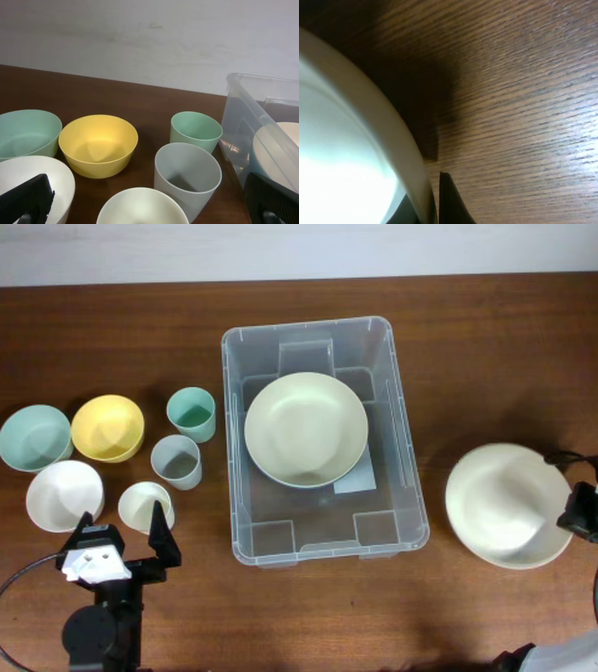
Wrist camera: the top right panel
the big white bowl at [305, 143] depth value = 11.0 centimeters
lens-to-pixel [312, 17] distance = 9.2 centimeters
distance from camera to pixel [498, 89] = 9.1 centimeters
